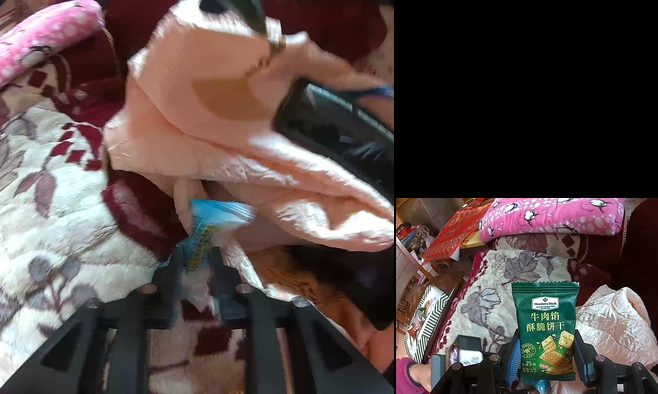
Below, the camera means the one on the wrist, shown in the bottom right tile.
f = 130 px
Of the folded penguin quilt near (554, 205) and the blanket near (496, 283), which sits deeper in the scene?
Answer:
the blanket
Do you know how wide the green cracker packet near (546, 328) is? Measure in centimeters. A rough figure will do. Say it as you would aloud.
Answer:
five centimetres
Tell me the distance from the viewpoint to the pink bag near (617, 321). Measure in centimeters. A rough figure will do. Say it as you would aloud.
Answer:
twelve centimetres
Between the green cracker packet near (546, 328) and the blanket near (496, 283), what's the distance? Measure in centimeters. A rough figure will do. Say it as you would aloud.
Answer:
thirty-two centimetres
Estimate depth: the green cracker packet near (546, 328). Measure in centimeters. A rough figure will do. Say it as you would aloud.
Answer:
ten centimetres
